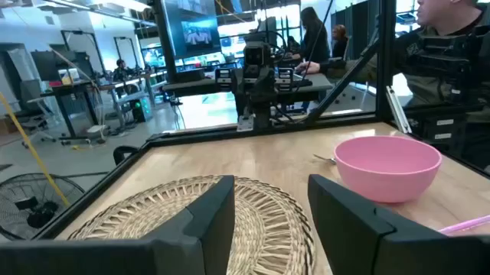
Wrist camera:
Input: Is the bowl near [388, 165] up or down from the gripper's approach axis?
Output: down
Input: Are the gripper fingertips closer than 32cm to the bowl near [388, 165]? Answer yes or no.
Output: no
